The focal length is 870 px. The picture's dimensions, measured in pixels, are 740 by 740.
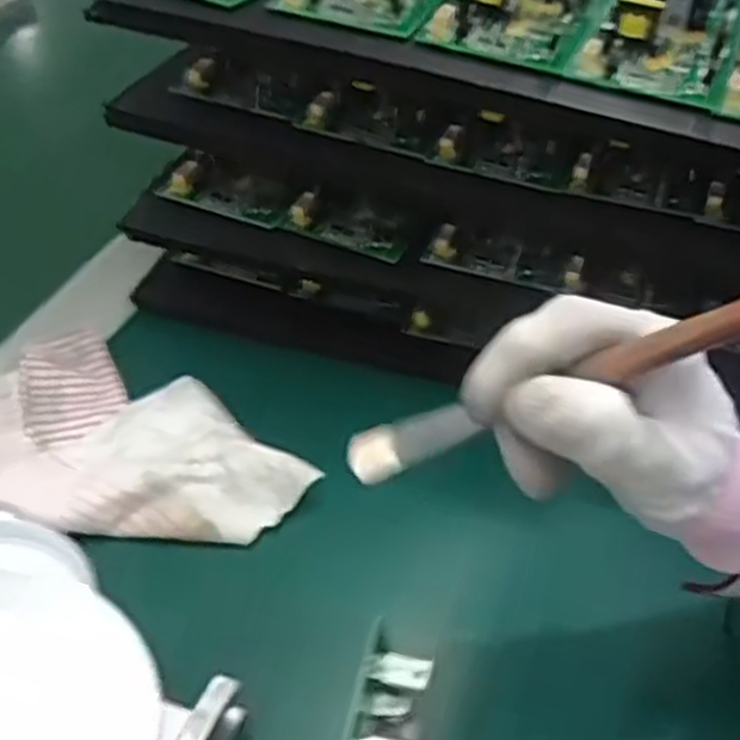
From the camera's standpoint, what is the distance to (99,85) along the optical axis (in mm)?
834

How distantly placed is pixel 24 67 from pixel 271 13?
46.6cm

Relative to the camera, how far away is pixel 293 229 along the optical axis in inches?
19.53

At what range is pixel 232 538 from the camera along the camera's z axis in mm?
428

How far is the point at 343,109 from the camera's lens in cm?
47.0

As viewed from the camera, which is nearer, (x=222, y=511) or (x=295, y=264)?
(x=222, y=511)

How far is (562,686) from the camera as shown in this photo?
14.71 inches

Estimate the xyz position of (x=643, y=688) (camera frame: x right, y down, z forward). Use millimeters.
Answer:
(120, 138, 369)

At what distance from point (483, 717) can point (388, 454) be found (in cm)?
15.4

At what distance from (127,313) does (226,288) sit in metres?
0.058

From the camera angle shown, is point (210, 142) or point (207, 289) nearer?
point (210, 142)

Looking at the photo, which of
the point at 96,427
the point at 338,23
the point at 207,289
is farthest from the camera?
the point at 207,289

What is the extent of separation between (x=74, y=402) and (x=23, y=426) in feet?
0.090

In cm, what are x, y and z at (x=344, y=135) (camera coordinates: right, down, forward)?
(-1.1, -12.3, 46.1)

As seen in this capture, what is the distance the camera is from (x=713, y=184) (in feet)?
1.390

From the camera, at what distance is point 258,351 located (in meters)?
0.534

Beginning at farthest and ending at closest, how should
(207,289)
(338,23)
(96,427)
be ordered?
1. (207,289)
2. (96,427)
3. (338,23)

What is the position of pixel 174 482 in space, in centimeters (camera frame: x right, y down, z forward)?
(-9.0, 5.3, 43.1)

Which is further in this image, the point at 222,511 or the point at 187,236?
the point at 187,236

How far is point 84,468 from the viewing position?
0.441 meters

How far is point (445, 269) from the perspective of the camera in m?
0.472

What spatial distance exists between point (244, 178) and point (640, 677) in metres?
0.343
